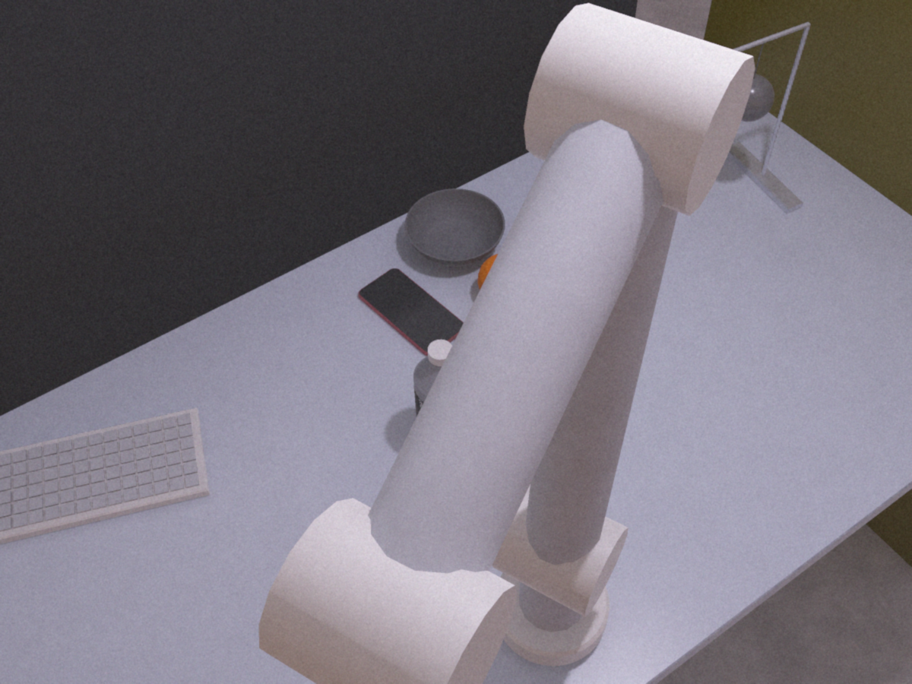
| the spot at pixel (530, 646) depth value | 3.7 feet |
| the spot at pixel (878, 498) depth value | 4.2 feet |
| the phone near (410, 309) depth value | 4.8 feet |
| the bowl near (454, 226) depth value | 5.1 feet |
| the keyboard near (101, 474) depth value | 4.2 feet |
